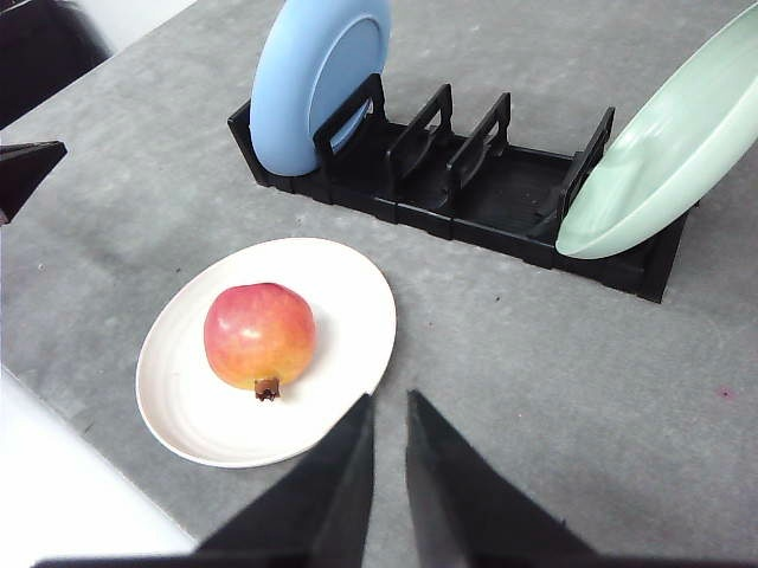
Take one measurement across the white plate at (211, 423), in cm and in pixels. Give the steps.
Actual span ≈ 20.2 cm
Edge pixels: (163, 443), (367, 259)
Apparent span = √((367 − 163)² + (443 − 259)²) = 275 px
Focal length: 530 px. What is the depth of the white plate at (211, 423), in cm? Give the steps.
Distance = focal length × actual span / apparent span = 530 × 20.2 / 275 = 38.9 cm
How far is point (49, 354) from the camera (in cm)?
47.2
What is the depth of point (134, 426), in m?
0.407
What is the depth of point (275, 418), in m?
0.381
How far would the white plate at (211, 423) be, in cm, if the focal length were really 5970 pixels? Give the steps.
Distance = focal length × actual span / apparent span = 5970 × 20.2 / 275 = 438.5 cm
